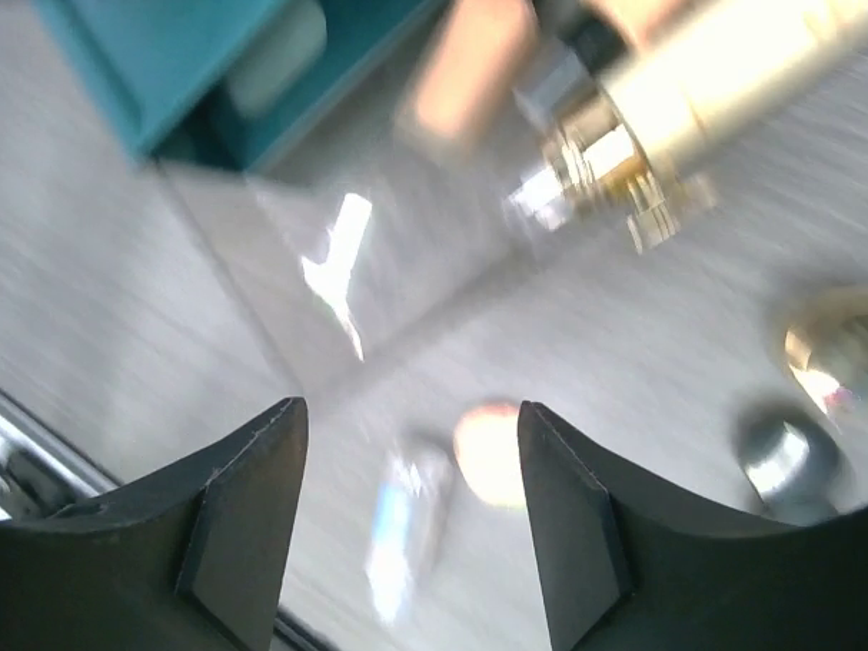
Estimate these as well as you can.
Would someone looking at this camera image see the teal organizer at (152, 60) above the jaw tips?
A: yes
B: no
A
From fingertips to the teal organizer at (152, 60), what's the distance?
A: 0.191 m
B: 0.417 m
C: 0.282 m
A
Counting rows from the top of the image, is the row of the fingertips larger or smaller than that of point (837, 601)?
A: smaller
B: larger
A
